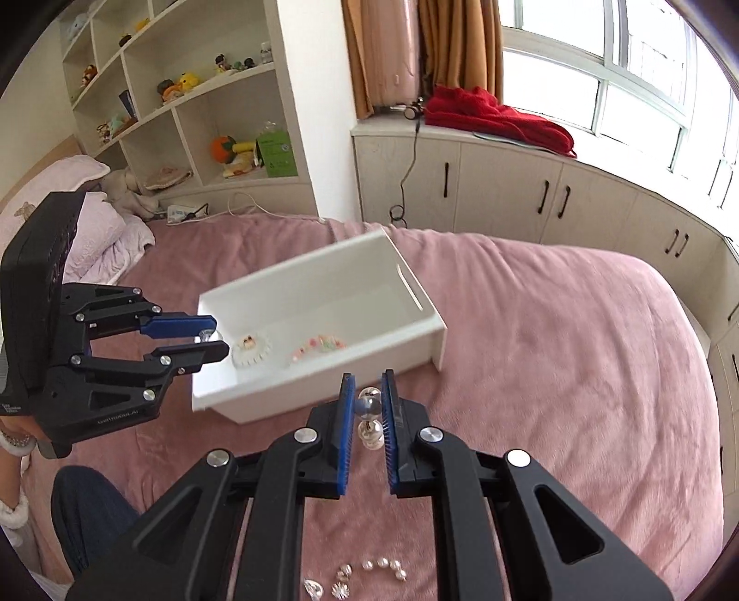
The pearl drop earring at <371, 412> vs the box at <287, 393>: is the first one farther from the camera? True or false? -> False.
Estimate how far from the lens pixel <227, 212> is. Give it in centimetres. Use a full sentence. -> In camera coordinates, pixel <227, 212> has a depth of 70.7 centimetres.
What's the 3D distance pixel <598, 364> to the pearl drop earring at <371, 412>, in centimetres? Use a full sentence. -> The direct distance between pixel <598, 364> and the pearl drop earring at <371, 412> works out to 37.7 centimetres.
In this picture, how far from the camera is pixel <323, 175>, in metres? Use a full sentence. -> The distance from the camera to pixel <323, 175> is 0.684 metres.
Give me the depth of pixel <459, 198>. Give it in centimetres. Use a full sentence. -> Pixel <459, 198> appears at a camera distance of 89.1 centimetres.
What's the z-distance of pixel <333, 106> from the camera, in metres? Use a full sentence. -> Pixel <333, 106> appears at a camera distance of 0.640 metres.
